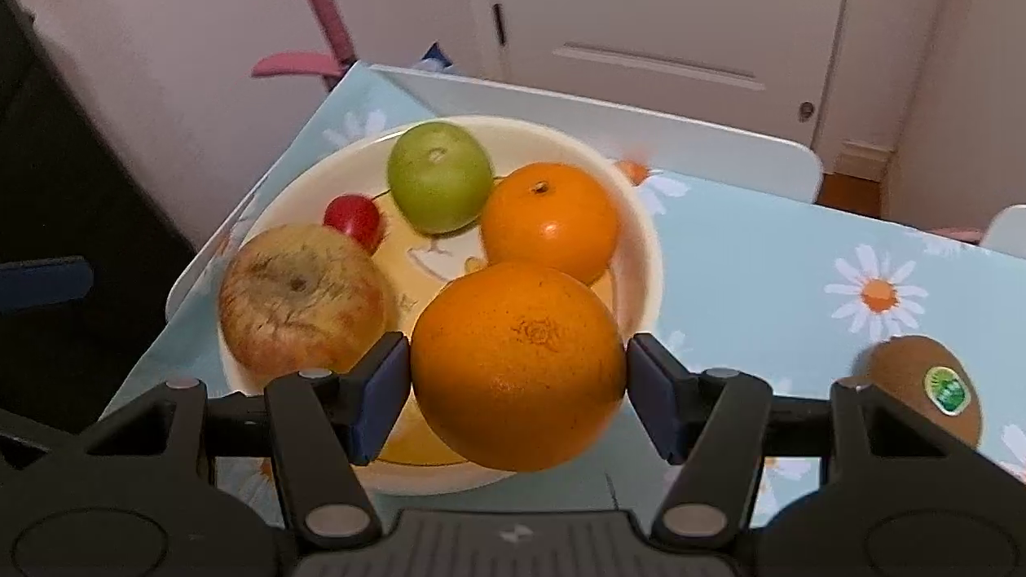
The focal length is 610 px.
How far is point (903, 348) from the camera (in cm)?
20.7
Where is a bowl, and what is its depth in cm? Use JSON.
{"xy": [416, 263], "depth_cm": 30.3}
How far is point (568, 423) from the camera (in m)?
0.12
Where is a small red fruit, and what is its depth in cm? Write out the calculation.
Position in the image: (363, 219)
Edge pixels: (331, 201), (383, 233)
Apparent span = sqrt((383 - 331)^2 + (233 - 201)^2) = 61 px
True span: about 3.1 cm
Distance from the camera = focal length * true span / apparent span = 610 * 3.1 / 61 = 31.0 cm
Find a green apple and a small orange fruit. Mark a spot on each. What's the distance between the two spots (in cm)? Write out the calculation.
Green apple: pixel (439, 172), depth: about 28.3 cm
Small orange fruit: pixel (516, 352), depth: about 12.6 cm
Difference across the image: about 5.7 cm
Depth difference = 28.3 - 12.6 = 15.7 cm
Total distance = sqrt(difference across the image^2 + depth difference^2) = sqrt(5.7^2 + 15.7^2) = 16.7 cm
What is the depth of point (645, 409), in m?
0.12
